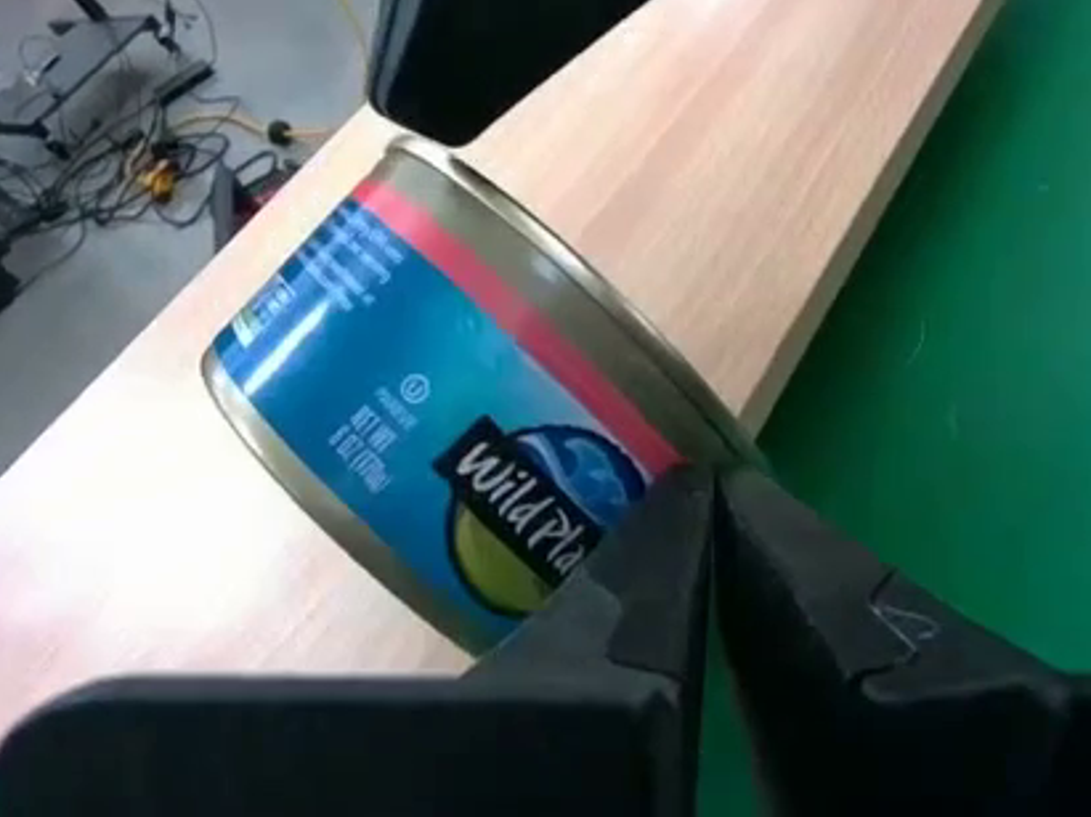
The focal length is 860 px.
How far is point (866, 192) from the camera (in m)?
0.20
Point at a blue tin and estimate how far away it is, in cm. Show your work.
Position in the image: (452, 407)
Endpoints: (329, 531), (588, 273)
Span in pixels = √((588 - 329)² + (531 - 273)²) = 366 px
True span ≈ 4.3 cm
Depth = focal length · true span / span in pixels = 860 · 4.3 / 366 = 10.1 cm
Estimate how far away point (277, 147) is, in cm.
218.3
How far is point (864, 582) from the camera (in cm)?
7.2
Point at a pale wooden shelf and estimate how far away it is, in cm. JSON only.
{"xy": [837, 102], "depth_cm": 22.7}
